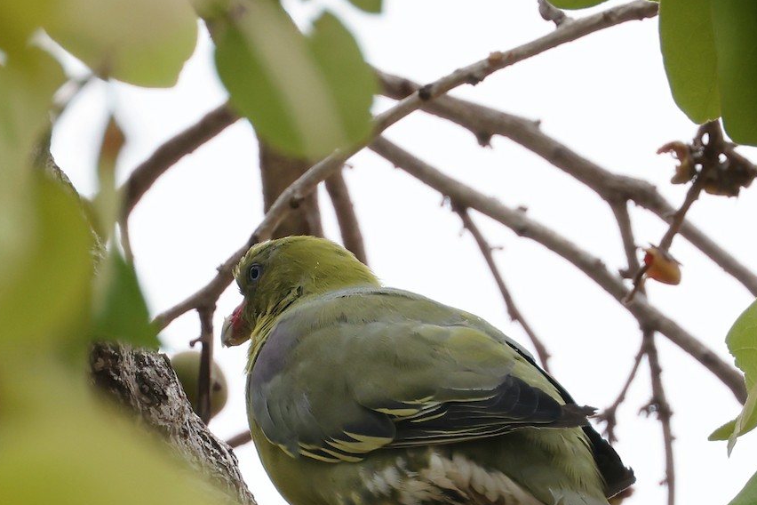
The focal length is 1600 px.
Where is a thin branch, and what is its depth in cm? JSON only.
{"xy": [391, 119], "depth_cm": 60.6}
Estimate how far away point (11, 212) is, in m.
0.270
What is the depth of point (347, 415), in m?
0.594
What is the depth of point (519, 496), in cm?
57.0
